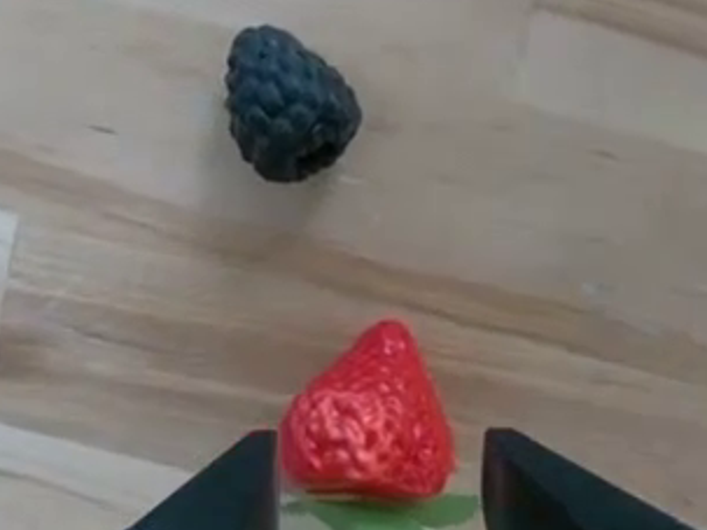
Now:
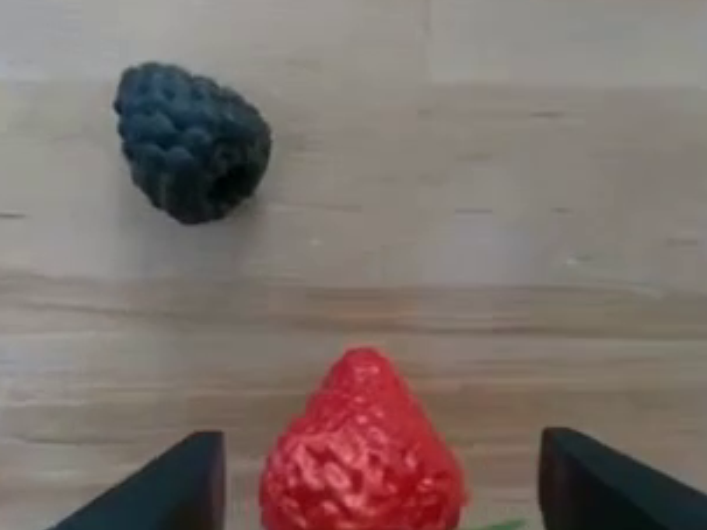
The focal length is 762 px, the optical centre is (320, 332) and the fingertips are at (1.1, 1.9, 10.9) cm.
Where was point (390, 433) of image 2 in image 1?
[406, 404]
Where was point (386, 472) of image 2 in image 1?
[396, 437]
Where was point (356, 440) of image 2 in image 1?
[376, 405]
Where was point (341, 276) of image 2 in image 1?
[388, 253]
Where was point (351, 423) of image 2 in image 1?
[374, 389]
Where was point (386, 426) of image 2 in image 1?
[403, 397]
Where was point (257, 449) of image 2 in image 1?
[283, 386]
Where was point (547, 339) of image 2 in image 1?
[548, 349]
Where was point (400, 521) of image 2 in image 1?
[397, 479]
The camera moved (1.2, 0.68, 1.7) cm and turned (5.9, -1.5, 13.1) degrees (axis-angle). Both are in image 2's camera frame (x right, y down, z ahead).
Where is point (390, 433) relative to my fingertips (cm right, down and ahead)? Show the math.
Same point in image 1: (406, 404)
Lens distortion: small
Without the rotation = (406, 404) rotated by (-5.9, 1.5, -13.1) degrees = (451, 460)
Parallax in x = 451 - 390 = 61 px
Pixels from centre = 451 - 320 = 131 px
Depth = (focal length * move right - pixels from centre * move ahead) / parallax = (762 * 1.2 - 131 * 1.7) / 61 = (914.4 - 222.7) / 61 = 691.7 / 61 = 11.3 cm
Right of the camera = (x - centre x) * depth / focal length = (390 - 320) * 11.3 / 762 = 1.0 cm
Down from the camera = (y - centre y) * depth / focal length = (433 - 332) * 11.3 / 762 = 1.5 cm
Offset = (right, down, depth) - fingertips = (1.0, 1.5, 11.3) - (1.1, 1.9, 10.9) = (-0.1, -0.4, 0.4) cm
Between the fingers? yes
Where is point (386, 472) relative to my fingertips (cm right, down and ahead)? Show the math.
Same point in image 1: (396, 437)
Lens distortion: small
Without the rotation = (396, 437) rotated by (-5.9, 1.5, -13.1) degrees = (449, 495)
Parallax in x = 449 - 386 = 63 px
Pixels from centre = 449 - 320 = 129 px
Depth = (focal length * move right - pixels from centre * move ahead) / parallax = (762 * 1.2 - 129 * 1.7) / 63 = (914.4 - 219.3) / 63 = 695.1 / 63 = 11.0 cm
Right of the camera = (x - centre x) * depth / focal length = (386 - 320) * 11.0 / 762 = 1.0 cm
Down from the camera = (y - centre y) * depth / focal length = (472 - 332) * 11.0 / 762 = 2.0 cm
Offset = (right, down, depth) - fingertips = (1.0, 2.0, 11.0) - (1.1, 1.9, 10.9) = (-0.1, 0.1, 0.1) cm
Between the fingers? yes
